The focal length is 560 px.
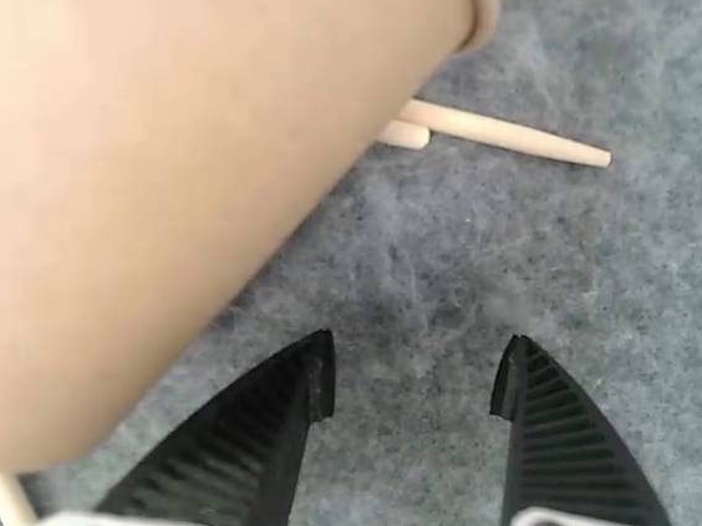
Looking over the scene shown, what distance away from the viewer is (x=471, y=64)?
13.4 centimetres

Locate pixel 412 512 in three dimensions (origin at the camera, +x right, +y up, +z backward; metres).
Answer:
(0.016, -0.063, -0.144)

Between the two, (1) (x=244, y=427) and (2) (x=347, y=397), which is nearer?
(1) (x=244, y=427)

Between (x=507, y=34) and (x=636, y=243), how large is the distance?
0.201 feet

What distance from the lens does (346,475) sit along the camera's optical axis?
5.52 inches

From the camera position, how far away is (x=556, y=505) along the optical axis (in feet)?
0.30

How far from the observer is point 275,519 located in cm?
9.2

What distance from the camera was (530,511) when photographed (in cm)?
8.5

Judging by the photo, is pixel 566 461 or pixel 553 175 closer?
pixel 566 461

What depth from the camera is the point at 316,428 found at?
137 millimetres

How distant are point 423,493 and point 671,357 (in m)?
0.07

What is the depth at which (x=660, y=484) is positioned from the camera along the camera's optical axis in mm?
151

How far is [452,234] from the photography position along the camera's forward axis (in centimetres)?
13.5

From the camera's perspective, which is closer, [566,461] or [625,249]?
[566,461]

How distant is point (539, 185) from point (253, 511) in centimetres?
10.0

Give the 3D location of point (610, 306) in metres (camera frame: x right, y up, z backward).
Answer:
(0.066, -0.011, -0.144)

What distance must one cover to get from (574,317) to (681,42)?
7.2cm

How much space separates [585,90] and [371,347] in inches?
3.17

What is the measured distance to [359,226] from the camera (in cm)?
13.5

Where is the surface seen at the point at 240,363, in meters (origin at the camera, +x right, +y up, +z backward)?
(-0.026, -0.024, -0.135)
